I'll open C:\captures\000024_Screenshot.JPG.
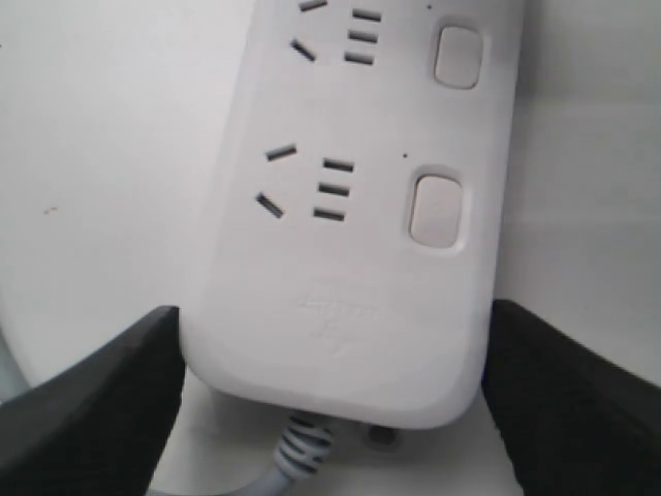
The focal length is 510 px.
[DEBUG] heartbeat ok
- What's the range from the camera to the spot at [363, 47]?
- roughly 12.1 cm
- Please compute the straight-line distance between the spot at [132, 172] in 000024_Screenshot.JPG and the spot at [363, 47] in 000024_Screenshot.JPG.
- roughly 7.9 cm
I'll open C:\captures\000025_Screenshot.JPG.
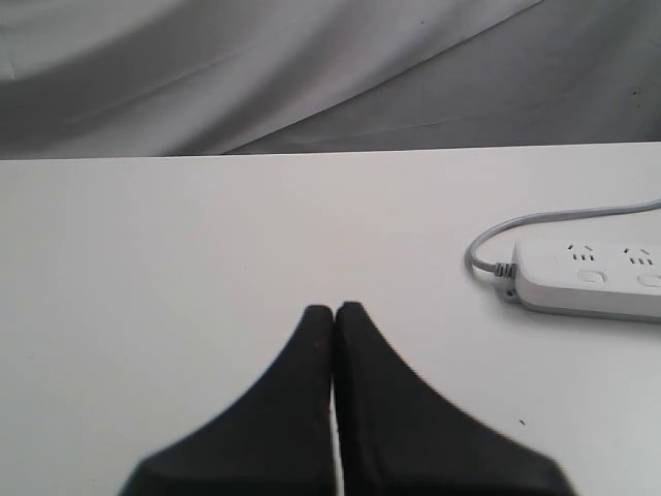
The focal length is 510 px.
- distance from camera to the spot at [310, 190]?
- roughly 58.7 cm
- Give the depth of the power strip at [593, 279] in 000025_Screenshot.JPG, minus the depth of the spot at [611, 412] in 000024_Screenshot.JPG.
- 30.4 cm
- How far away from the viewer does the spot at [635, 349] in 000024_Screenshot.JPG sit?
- roughly 14.6 cm
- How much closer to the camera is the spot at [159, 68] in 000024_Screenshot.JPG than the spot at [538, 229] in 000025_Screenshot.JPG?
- 33.1 cm
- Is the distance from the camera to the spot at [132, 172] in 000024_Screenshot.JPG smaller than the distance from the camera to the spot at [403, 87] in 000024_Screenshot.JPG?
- no
